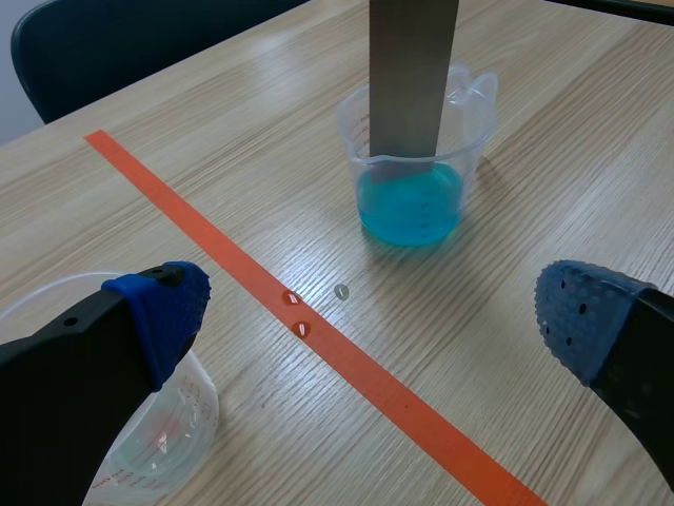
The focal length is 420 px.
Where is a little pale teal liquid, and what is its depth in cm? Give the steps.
Position in the image: (413, 210)
Endpoints: (360, 212), (460, 199)
Span in the image = √((460 − 360)² + (212 − 199)²) = 101 px
Physical span ≈ 6.6 cm
Distance = focal length × physical span / span in the image = 420 × 6.6 / 101 = 27.4 cm
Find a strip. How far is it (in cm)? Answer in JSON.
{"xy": [438, 438], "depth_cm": 21.2}
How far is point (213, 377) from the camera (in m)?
0.245
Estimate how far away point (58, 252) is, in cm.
32.5
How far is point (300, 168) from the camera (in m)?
0.361
